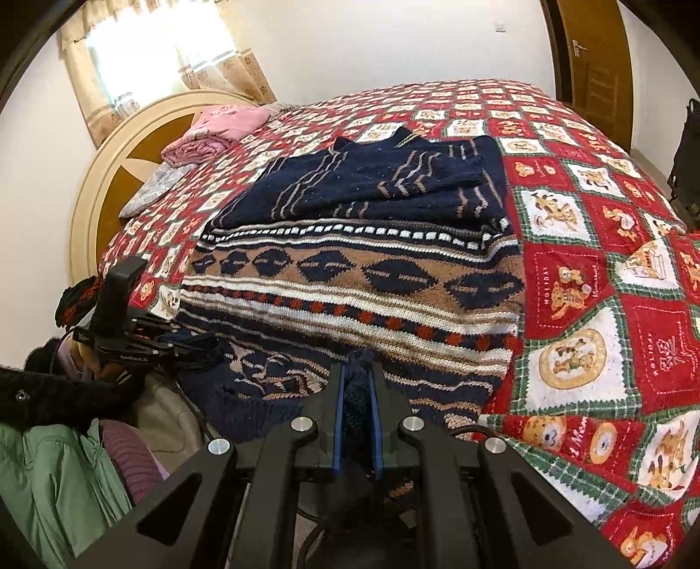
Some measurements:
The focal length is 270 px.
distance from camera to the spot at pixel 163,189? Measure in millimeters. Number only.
981
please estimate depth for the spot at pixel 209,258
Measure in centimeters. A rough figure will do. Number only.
37
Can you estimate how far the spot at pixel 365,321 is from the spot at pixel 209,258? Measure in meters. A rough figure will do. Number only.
0.28
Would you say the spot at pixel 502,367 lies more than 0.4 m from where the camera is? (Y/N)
N.
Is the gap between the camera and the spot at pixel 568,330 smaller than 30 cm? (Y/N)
Y.
